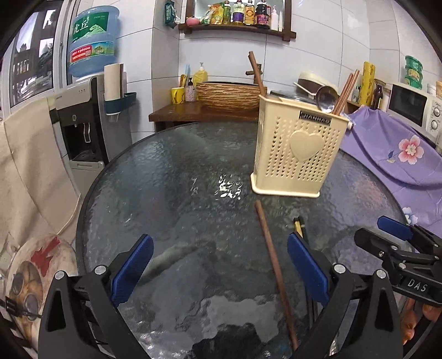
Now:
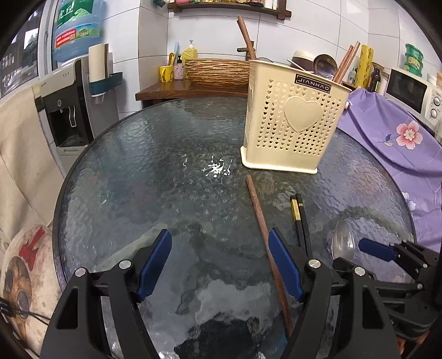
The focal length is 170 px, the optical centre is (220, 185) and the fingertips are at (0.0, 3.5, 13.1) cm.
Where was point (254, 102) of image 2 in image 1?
[263, 136]
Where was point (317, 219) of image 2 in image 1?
[318, 239]
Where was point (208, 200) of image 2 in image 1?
[222, 222]
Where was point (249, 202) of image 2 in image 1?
[258, 224]
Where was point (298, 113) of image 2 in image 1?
[302, 145]
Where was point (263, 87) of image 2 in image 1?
[271, 124]
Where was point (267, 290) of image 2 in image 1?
[273, 303]
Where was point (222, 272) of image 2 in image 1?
[233, 285]
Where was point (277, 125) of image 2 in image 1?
[283, 156]
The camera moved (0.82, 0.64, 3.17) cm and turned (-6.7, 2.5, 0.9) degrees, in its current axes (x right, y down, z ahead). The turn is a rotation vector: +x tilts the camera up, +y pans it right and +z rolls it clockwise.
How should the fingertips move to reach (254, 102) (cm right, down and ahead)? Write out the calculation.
In image 1: (263, 136)
Lens distortion: too large to triangulate
Depth by eye ~ 19.0 cm
Right of the camera ~ 4.2 cm
Down from the camera ~ -10.3 cm
Offset = (right, down, depth) - fingertips = (4.2, -10.3, 19.0) - (0.0, 3.5, 13.1) = (4.2, -13.8, 5.9) cm
Would closing now pinch that exact spot? no
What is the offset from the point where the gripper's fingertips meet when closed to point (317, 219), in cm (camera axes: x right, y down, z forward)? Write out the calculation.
In image 1: (318, 239)
Lens distortion: too large to triangulate
Depth by eye ~ 19.2 cm
Right of the camera ~ 12.6 cm
Down from the camera ~ 4.4 cm
Offset = (right, down, depth) - fingertips = (12.6, 4.4, 19.2) - (0.0, 3.5, 13.1) = (12.6, 0.9, 6.1) cm
Would closing now pinch that exact spot? no
